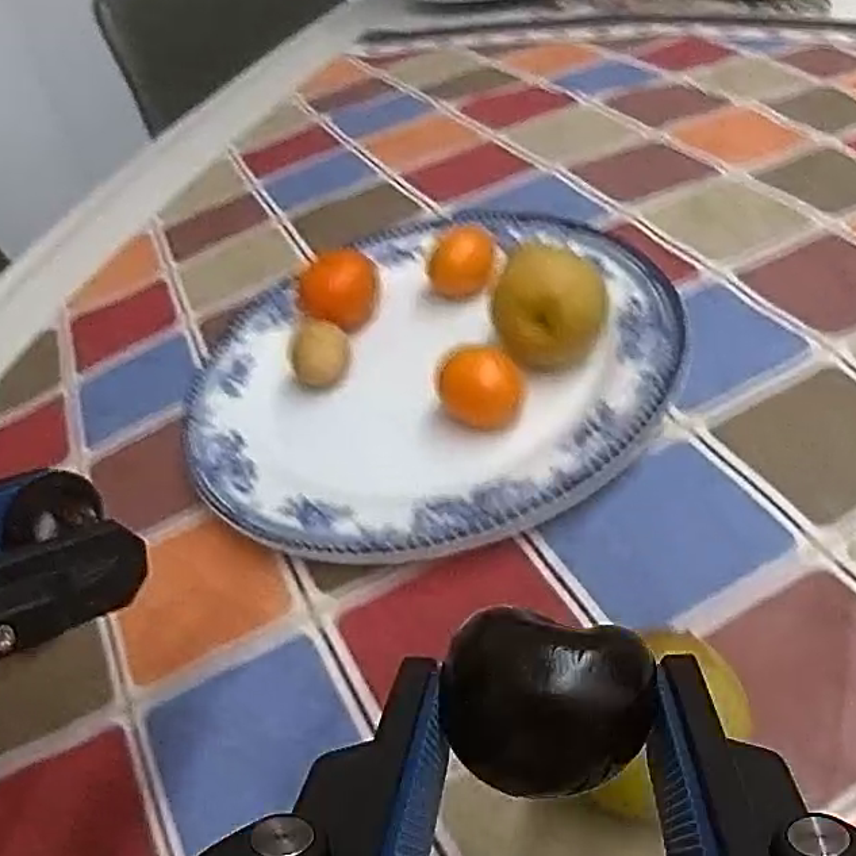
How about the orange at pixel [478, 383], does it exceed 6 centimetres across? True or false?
False
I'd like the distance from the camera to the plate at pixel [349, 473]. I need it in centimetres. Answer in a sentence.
In camera coordinates, the plate at pixel [349, 473] has a depth of 31.5 centimetres.
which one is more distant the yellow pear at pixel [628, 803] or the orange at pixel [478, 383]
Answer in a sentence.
Between the yellow pear at pixel [628, 803] and the orange at pixel [478, 383], the one lying at greater depth is the orange.
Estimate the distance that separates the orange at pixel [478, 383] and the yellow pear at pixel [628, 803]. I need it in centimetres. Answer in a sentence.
The direct distance between the orange at pixel [478, 383] and the yellow pear at pixel [628, 803] works out to 16.8 centimetres.
